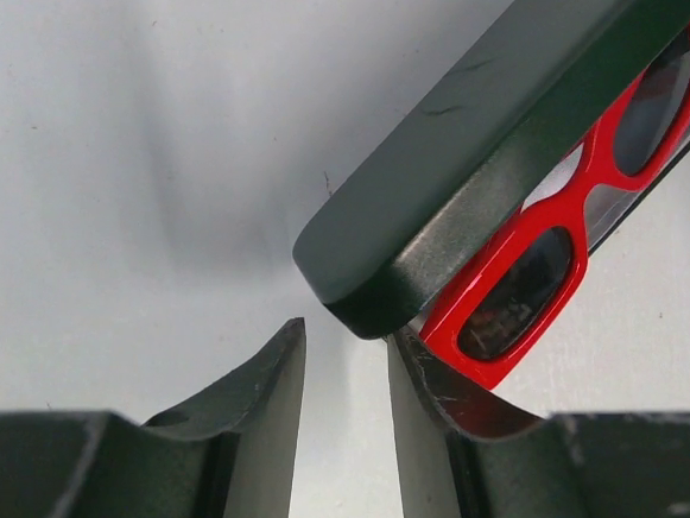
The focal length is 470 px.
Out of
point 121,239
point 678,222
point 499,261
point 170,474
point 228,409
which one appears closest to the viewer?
point 170,474

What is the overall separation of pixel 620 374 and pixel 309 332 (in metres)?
0.130

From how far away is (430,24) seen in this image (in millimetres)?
164

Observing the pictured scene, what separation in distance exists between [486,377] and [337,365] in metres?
0.055

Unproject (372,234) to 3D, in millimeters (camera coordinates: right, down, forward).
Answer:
(6, -5, 102)

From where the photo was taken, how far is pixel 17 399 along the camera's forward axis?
0.539 ft

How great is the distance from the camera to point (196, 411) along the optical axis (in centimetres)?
7.6

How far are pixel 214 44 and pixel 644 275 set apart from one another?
0.185m

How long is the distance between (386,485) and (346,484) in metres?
0.016

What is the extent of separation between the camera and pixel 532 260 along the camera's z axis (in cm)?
14.9

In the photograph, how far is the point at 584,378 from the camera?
7.37 inches

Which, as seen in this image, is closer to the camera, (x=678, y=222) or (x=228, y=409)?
(x=228, y=409)

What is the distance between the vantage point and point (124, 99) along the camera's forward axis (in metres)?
0.157

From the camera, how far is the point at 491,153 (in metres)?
0.092

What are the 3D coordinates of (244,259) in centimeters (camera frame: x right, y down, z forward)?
(-3.6, 0.0, 16.7)

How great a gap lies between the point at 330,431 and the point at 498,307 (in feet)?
0.264

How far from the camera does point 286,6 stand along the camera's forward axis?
0.159 meters

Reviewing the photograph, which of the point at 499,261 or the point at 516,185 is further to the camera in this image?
the point at 499,261

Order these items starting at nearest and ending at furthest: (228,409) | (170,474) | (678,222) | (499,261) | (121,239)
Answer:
(170,474), (228,409), (499,261), (121,239), (678,222)

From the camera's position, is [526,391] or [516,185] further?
[526,391]

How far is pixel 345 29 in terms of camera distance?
0.162m

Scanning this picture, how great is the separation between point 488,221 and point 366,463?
127 mm

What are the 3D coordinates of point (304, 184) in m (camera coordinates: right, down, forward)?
(-0.014, -0.026, 0.167)
